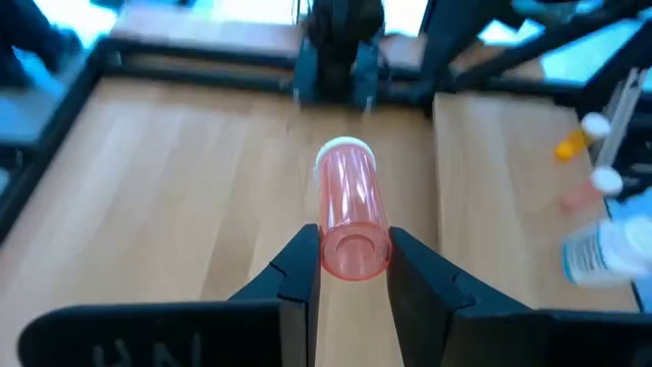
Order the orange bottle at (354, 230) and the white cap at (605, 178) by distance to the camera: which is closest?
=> the orange bottle
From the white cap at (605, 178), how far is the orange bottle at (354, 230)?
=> 36.1 centimeters
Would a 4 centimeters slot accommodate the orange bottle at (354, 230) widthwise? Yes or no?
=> yes
